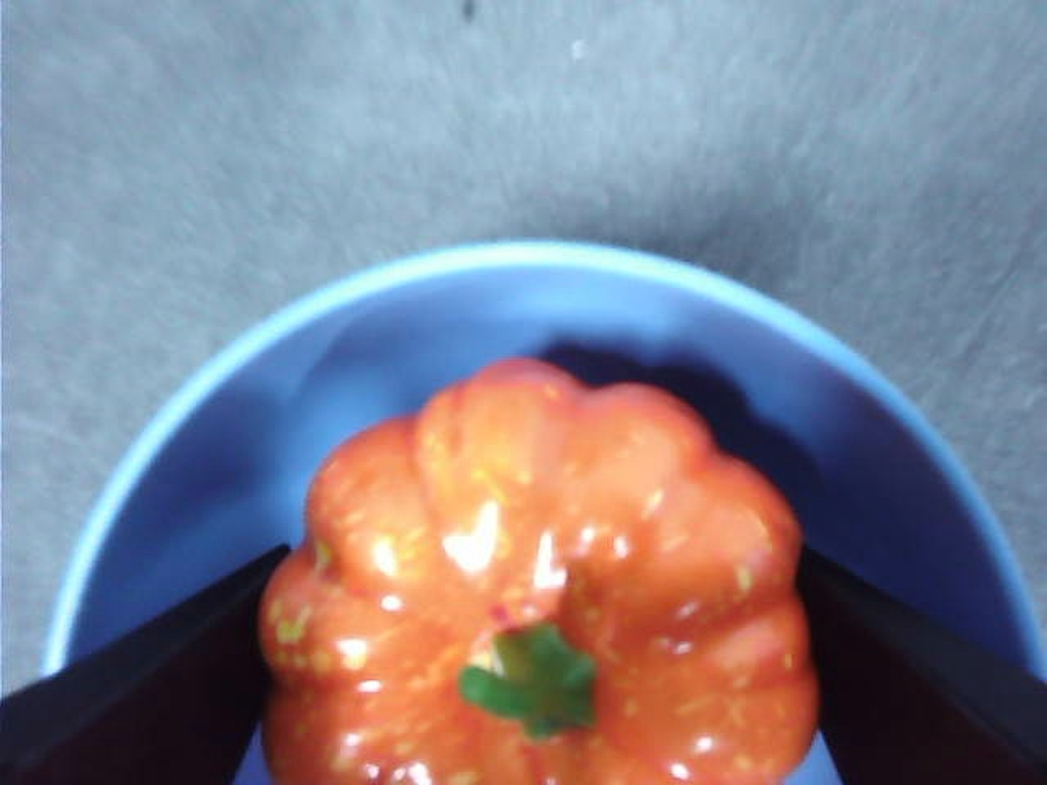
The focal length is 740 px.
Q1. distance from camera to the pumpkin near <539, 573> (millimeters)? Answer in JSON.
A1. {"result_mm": 91}

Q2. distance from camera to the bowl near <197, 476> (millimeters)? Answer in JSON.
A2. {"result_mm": 114}

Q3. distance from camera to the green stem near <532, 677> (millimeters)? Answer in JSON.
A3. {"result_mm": 88}

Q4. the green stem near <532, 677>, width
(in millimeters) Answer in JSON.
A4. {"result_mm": 14}

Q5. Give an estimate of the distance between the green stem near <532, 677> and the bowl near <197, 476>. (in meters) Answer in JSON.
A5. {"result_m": 0.062}

